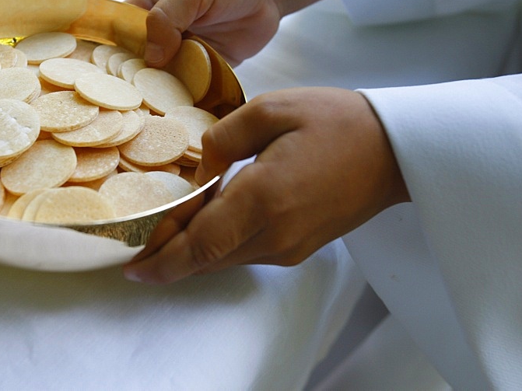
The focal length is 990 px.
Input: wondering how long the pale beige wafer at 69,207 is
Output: 3.1 cm.
